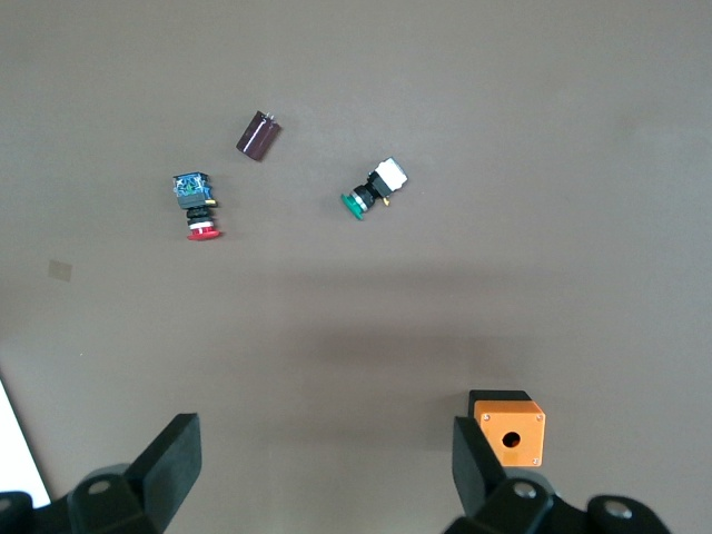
* **the spot at (88,160) depth:** 53.6 cm
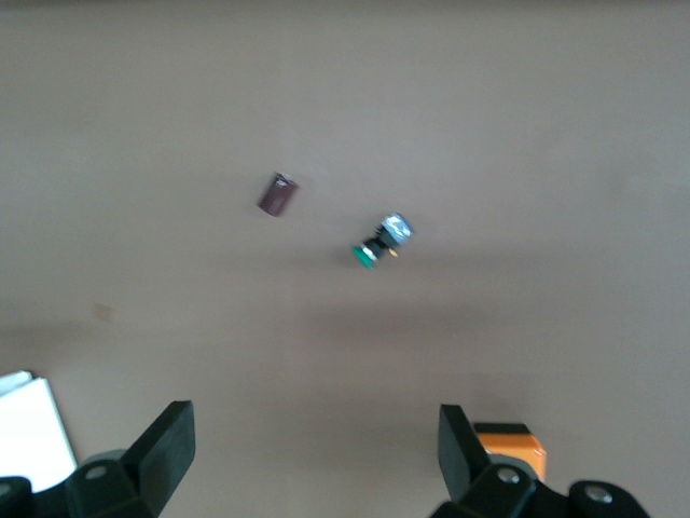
* **the spot at (110,448) depth:** 64.1 cm
